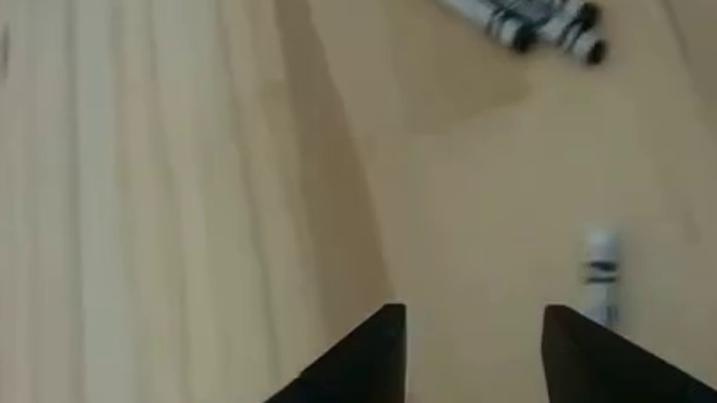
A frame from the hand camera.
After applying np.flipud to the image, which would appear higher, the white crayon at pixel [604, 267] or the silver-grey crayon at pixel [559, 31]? the white crayon
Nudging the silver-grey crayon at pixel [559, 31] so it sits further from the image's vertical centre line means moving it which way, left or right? right
